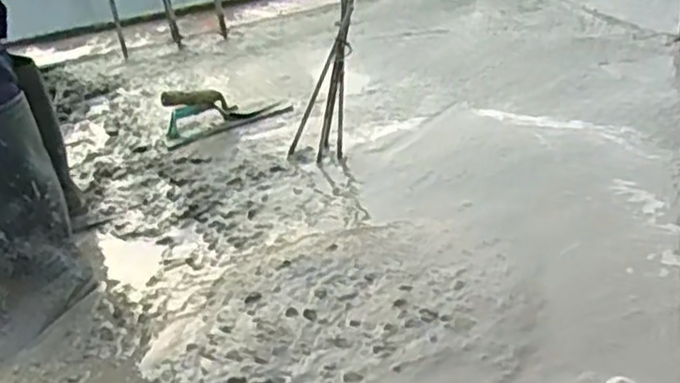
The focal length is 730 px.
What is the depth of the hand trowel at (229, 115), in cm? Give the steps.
Edges: (166, 146), (292, 105)
Actual size ≈ 29.2 cm
Size in pixels = √((292 − 166)² + (146 − 105)²) = 133 px
Distance from the camera = focal length × actual size ÷ size in pixels = 730 × 29.2 ÷ 133 = 160.3 cm
